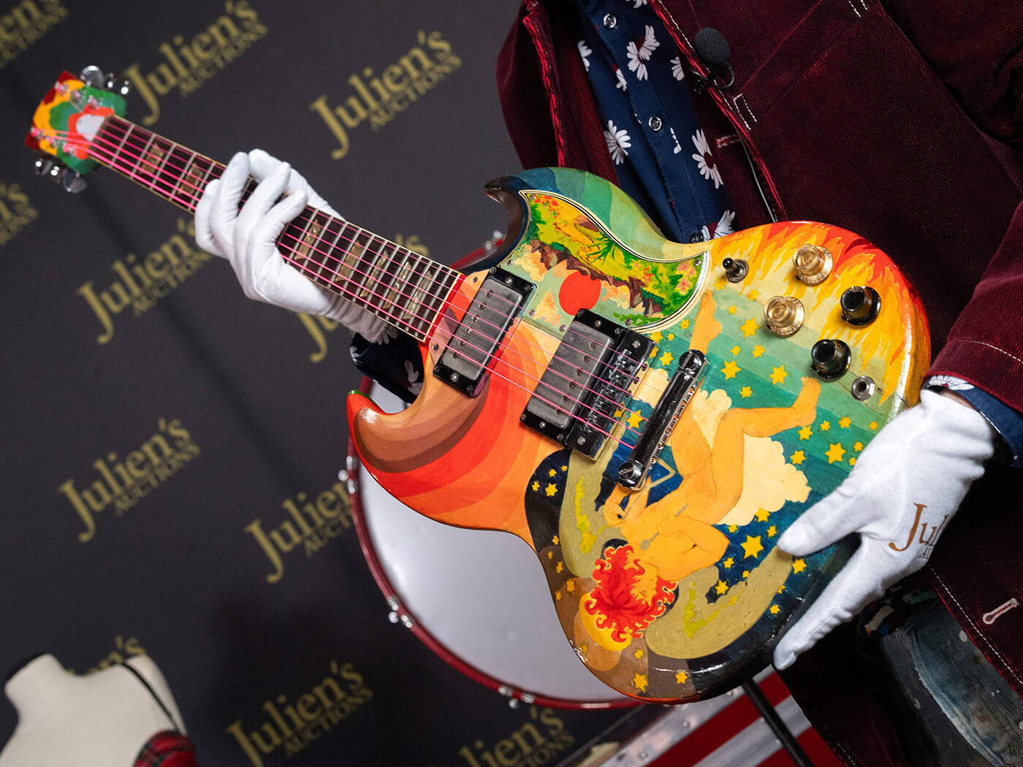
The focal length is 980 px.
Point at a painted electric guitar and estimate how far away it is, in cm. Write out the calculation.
Pixel: (603, 391)
Edges: (39, 115), (849, 545)
Size in the image = sqrt((849 - 39)^2 + (545 - 115)^2) = 917 px
Physical size ≈ 70.8 cm
Depth = focal length * physical size / size in the image = 980 * 70.8 / 917 = 75.7 cm
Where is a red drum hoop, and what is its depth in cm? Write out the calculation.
Pixel: (443, 585)
Edges: (348, 475), (611, 708)
Size in the image = sqrt((611 - 348)^2 + (708 - 475)^2) = 351 px
Physical size ≈ 35.6 cm
Depth = focal length * physical size / size in the image = 980 * 35.6 / 351 = 99.4 cm
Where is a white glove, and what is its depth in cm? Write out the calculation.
Pixel: (889, 509)
Edges: (774, 665), (969, 407)
Size in the image = sqrt((969 - 774)^2 + (665 - 407)^2) = 323 px
Physical size ≈ 22.3 cm
Depth = focal length * physical size / size in the image = 980 * 22.3 / 323 = 67.7 cm
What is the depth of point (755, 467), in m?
0.709
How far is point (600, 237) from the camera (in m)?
0.801
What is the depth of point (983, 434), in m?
0.662
